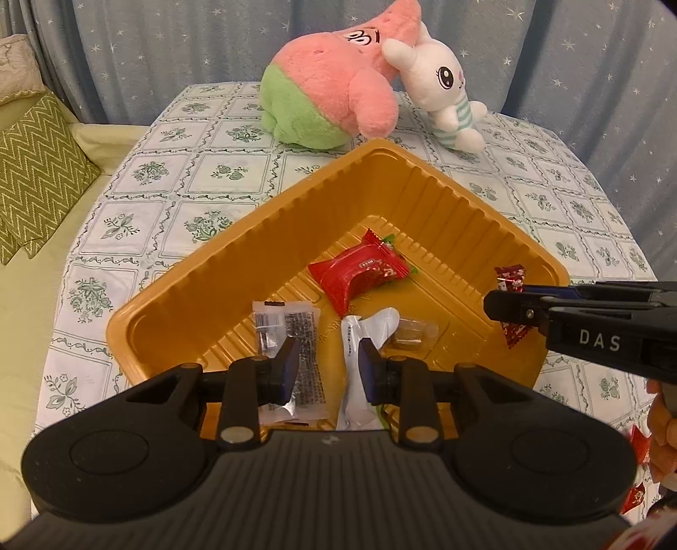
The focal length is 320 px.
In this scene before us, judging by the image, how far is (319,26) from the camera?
1.864 feet

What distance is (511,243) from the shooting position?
0.746ft

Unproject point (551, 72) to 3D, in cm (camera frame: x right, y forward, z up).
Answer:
(49.2, 47.0, 43.5)

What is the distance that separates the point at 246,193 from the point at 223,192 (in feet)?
0.082

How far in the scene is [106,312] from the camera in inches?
8.53

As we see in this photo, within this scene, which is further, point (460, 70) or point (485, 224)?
point (460, 70)

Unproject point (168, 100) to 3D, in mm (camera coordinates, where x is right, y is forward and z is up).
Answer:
(-481, 753, 496)

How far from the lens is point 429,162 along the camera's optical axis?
376mm

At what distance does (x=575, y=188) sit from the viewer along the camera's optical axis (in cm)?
40.4

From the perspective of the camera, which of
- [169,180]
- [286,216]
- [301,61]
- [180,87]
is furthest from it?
[180,87]

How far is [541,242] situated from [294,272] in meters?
0.286

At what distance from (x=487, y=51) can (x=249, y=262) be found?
1.932 feet

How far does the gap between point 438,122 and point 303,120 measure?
17.9 centimetres

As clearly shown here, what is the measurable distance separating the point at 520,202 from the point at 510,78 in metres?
0.324

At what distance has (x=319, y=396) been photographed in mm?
190

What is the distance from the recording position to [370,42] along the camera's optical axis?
308 millimetres

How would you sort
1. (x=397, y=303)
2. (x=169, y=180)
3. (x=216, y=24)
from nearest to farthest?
(x=397, y=303)
(x=169, y=180)
(x=216, y=24)

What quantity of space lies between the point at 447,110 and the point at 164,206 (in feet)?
1.156

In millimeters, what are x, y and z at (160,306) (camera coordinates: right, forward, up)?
(-102, 170, -24)

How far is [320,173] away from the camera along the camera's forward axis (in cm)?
23.5

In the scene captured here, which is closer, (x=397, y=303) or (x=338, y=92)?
(x=397, y=303)

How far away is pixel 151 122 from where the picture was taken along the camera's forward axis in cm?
82.9
